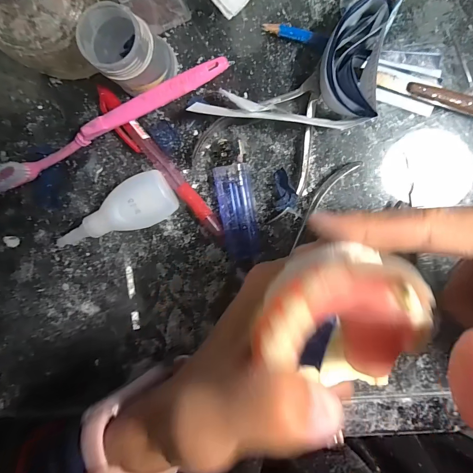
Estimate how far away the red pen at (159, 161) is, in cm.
22.3
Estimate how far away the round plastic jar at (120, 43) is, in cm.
20.0
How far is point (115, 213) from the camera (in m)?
0.21
